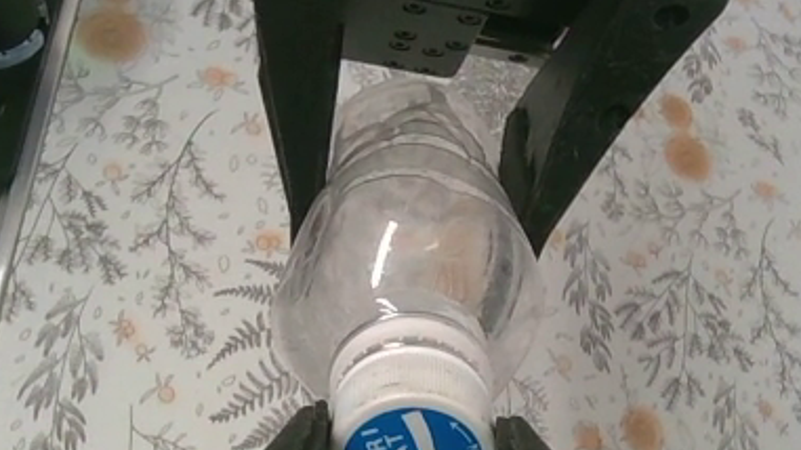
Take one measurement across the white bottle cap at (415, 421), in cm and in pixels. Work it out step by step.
True size ~ 2.7 cm
Edge pixels: (333, 421), (490, 421)
Apparent size = 490 - 333 = 157 px
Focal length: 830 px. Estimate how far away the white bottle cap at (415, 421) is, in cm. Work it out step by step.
Distance from the camera = focal length * true size / apparent size = 830 * 2.7 / 157 = 14.3 cm
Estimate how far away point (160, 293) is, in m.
0.456
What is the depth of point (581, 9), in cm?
20.3
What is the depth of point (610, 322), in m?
0.538
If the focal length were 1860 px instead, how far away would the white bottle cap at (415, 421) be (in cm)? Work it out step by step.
Distance from the camera = focal length * true size / apparent size = 1860 * 2.7 / 157 = 32.0 cm
